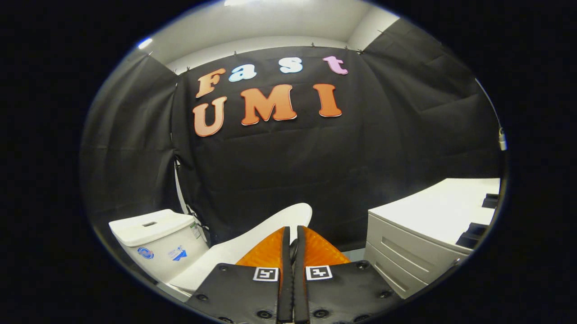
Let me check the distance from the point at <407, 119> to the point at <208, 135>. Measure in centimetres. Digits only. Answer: 154.1
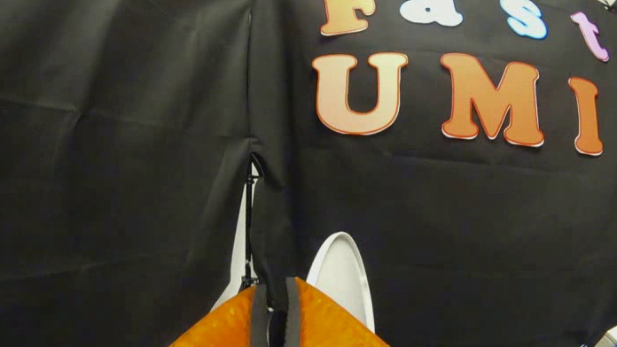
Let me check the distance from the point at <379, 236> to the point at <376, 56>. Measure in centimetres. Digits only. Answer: 70.6
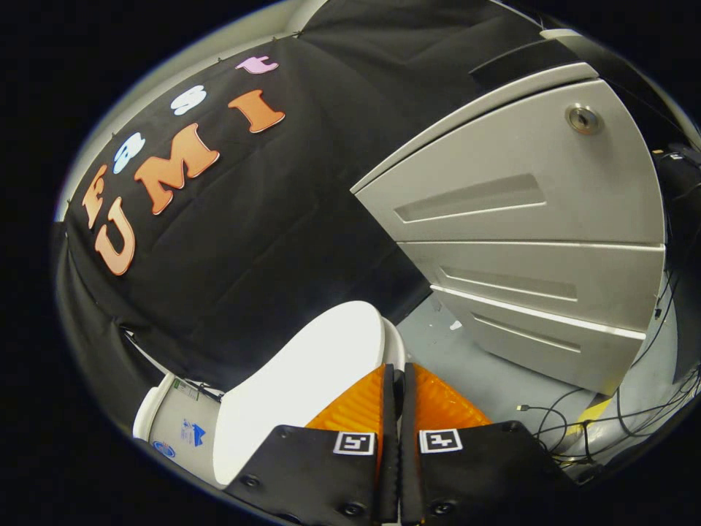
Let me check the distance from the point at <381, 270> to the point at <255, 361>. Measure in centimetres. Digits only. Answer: 86.7
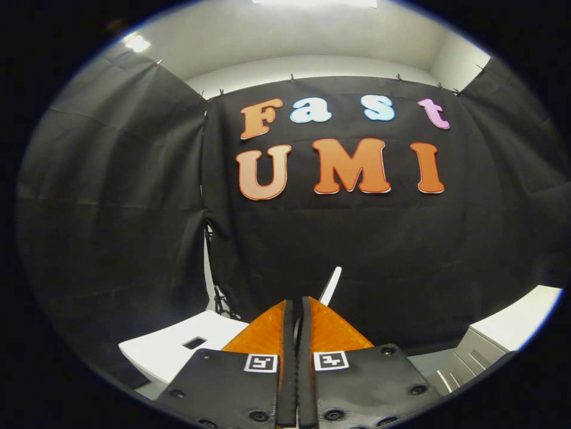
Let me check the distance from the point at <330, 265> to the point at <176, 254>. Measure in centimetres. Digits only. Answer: 78.2
